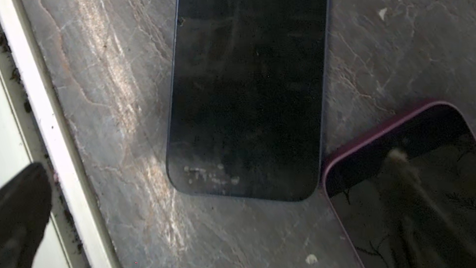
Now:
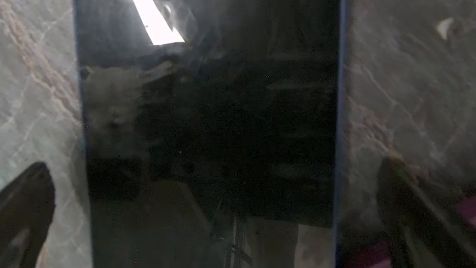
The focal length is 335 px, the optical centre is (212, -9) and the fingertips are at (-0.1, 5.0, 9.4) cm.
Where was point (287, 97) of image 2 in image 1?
[298, 41]
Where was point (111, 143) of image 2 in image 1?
[190, 66]
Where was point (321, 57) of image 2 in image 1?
[318, 18]
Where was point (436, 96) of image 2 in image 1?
[379, 53]
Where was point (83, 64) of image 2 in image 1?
[180, 15]
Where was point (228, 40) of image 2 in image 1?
[266, 6]
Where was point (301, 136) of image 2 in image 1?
[305, 65]
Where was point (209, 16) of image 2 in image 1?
out of view
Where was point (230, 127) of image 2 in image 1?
[264, 58]
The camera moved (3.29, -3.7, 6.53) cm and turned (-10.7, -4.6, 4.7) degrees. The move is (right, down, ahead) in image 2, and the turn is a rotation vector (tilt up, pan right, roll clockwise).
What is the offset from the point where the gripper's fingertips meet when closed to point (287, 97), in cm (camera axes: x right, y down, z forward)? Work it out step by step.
Match in image 1: (298, 41)
Lens distortion: small
Without the rotation = (298, 41) rotated by (10.7, 4.6, -4.7) degrees = (328, -30)
Parallax in y = -30 − 97 = -127 px
Pixels from centre = -30 − (-9) = -21 px
Depth = (focal length × move down − pixels from centre × move ahead) ÷ parallax = (335 × (-3.7) − (-21) × 6.53) ÷ (-127) = (-1239.5 − (-137.13)) ÷ (-127) = -1102.37 ÷ (-127) = 8.7 cm
Right of the camera = (x − centre x) × depth ÷ focal length = (287 − 212) × 8.7 ÷ 335 = 1.9 cm
Down from the camera = (y − centre y) × depth ÷ focal length = (97 − (-9)) × 8.7 ÷ 335 = 2.8 cm
From the fingertips = (right, down, depth) − fingertips = (1.9, 2.8, 8.7) − (-0.1, 5.0, 9.4) = (2.0, -2.2, -0.7) cm
Would the fingertips close on that exact spot? no
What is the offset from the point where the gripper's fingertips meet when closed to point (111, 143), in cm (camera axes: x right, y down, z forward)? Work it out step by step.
Match in image 1: (190, 66)
Lens distortion: small
Without the rotation = (190, 66) rotated by (10.7, 4.6, -4.7) degrees = (221, 3)
Parallax in y = 3 − 143 = -140 px
Pixels from centre = 3 − (-9) = 12 px
Depth = (focal length × move down − pixels from centre × move ahead) ÷ parallax = (335 × (-3.7) − 12 × 6.53) ÷ (-140) = (-1239.5 − 78.36) ÷ (-140) = -1317.86 ÷ (-140) = 9.4 cm
Right of the camera ≈ -2.9 cm
Down from the camera ≈ 4.0 cm
From the fingertips = (right, down, depth) − fingertips = (-2.9, 4.0, 9.4) − (-0.1, 5.0, 9.4) = (-2.8, -1.0, 0.0) cm
Would the fingertips close on that exact spot? maybe
